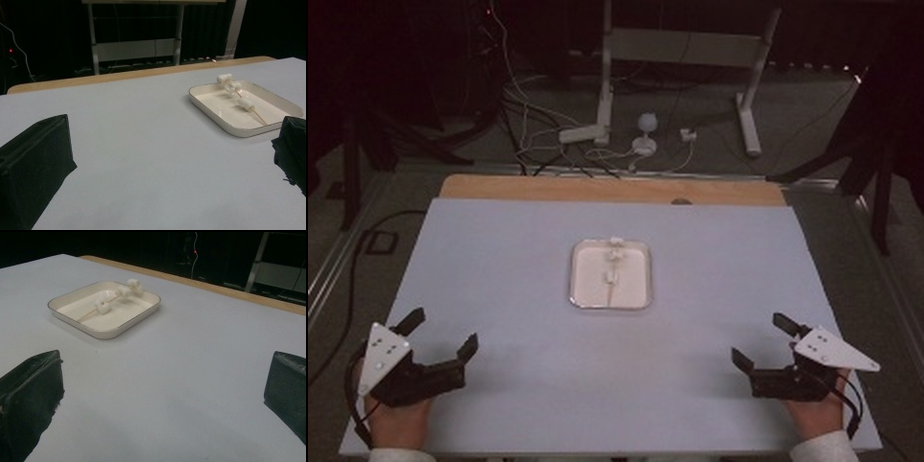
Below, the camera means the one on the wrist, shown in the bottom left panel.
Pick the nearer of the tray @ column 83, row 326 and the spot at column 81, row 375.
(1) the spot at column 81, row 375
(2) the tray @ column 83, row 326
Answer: 1
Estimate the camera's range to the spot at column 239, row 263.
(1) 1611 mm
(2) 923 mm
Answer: 1
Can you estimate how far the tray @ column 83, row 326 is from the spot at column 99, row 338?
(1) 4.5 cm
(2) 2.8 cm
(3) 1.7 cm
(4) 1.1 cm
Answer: 2
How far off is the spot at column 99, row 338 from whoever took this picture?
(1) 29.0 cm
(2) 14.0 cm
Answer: 1
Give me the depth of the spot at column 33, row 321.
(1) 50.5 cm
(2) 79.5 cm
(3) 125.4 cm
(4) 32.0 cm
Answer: 4
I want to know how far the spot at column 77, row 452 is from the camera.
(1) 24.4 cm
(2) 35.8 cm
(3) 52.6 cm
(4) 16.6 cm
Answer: 4
